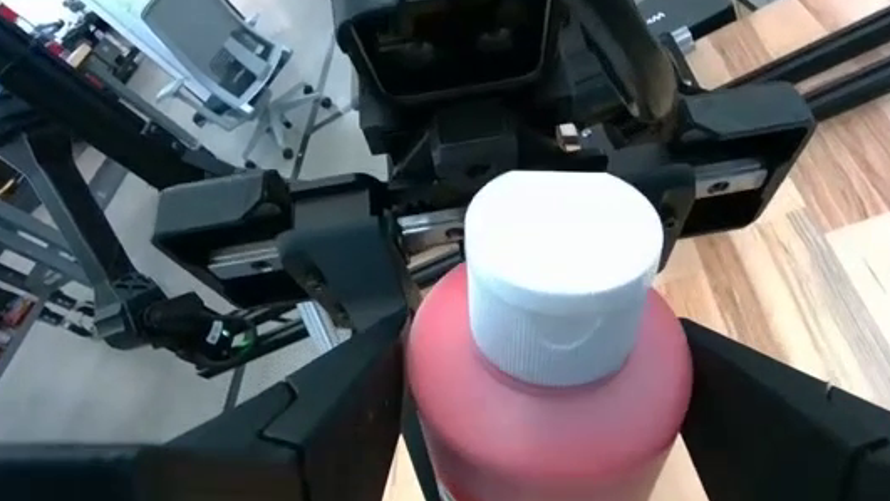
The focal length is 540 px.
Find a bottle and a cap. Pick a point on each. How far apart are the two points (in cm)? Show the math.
Bottle: pixel (547, 359), depth: about 7.7 cm
Cap: pixel (562, 227), depth: about 7.4 cm
Difference in the image plane: about 1.9 cm
Depth difference = 7.7 - 7.4 = 0.3 cm
Distance = sqrt(difference in the image plane^2 + depth difference^2) = sqrt(1.9^2 + 0.3^2) = 1.9 cm
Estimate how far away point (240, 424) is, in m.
0.063
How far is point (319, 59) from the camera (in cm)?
368.0
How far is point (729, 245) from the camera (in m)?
0.437
